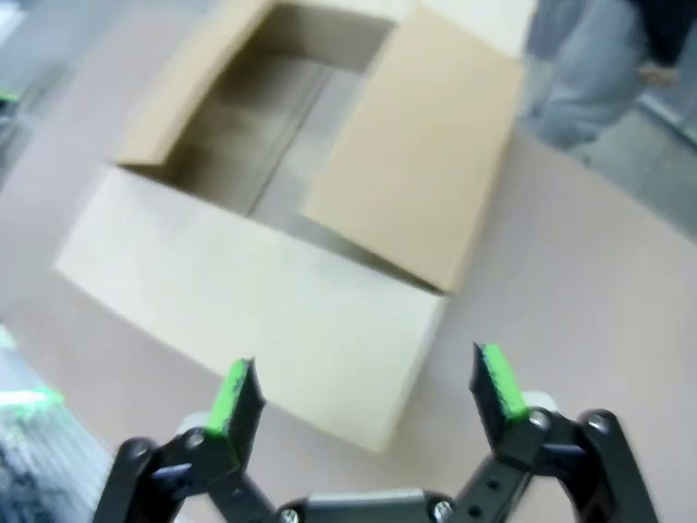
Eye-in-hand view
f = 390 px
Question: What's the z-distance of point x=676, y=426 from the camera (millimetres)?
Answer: 317 mm.

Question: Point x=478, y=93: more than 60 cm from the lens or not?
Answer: no

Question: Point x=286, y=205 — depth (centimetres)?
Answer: Maybe 43 cm.

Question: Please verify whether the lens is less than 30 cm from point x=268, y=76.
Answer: no

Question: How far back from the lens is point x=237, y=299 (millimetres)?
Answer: I'd estimate 307 mm.

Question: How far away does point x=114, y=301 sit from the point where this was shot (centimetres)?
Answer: Approximately 31 cm.

